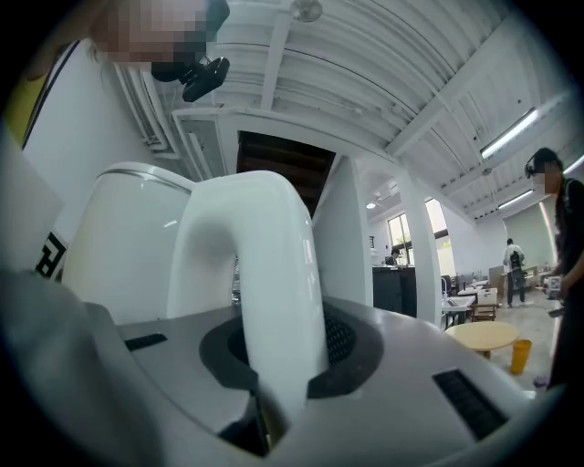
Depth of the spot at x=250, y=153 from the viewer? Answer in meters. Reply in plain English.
In this image, the depth of the spot at x=250, y=153 is roughly 1.71 m.
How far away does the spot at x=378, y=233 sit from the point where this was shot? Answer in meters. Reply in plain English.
The spot at x=378, y=233 is at a depth of 5.20 m.
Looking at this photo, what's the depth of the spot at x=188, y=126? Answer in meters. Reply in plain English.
Looking through the camera, the spot at x=188, y=126 is about 1.29 m away.
